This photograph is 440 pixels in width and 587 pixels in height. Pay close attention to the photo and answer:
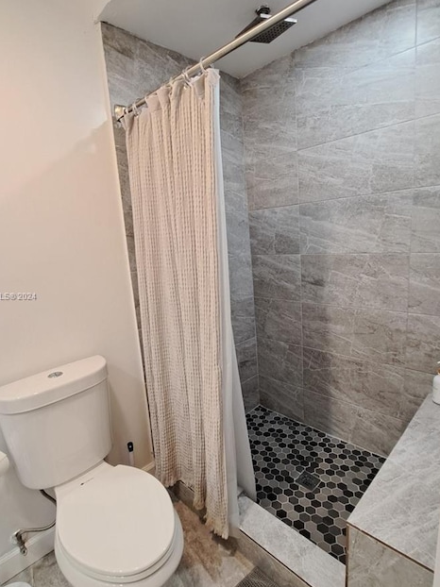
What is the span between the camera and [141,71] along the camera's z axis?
1.48 metres

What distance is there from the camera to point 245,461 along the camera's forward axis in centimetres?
139

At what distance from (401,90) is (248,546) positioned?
2086mm

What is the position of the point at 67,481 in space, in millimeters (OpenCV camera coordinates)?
(-609, 751, 1214)

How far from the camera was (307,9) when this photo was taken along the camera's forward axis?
1.41 m

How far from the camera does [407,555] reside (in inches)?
32.0

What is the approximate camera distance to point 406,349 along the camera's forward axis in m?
1.58

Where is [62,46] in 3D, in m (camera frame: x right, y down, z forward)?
(-0.65, -1.02, 1.28)

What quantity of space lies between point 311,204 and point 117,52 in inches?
47.4

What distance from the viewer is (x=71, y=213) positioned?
135cm

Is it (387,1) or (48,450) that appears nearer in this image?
(48,450)

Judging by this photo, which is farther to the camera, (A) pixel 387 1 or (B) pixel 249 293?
(B) pixel 249 293

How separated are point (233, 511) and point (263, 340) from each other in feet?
3.60

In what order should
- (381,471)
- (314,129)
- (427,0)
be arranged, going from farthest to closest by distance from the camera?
(314,129), (427,0), (381,471)

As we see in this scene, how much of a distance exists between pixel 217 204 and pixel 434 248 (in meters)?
1.05

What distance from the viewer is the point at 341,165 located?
1633 millimetres

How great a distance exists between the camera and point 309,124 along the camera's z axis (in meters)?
1.71

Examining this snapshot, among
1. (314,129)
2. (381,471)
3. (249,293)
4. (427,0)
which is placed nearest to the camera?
(381,471)

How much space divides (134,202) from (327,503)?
1699 millimetres

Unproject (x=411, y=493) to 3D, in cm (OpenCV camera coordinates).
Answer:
(62, 65, 100)

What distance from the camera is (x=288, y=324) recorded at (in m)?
2.02

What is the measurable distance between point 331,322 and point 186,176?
1188 millimetres
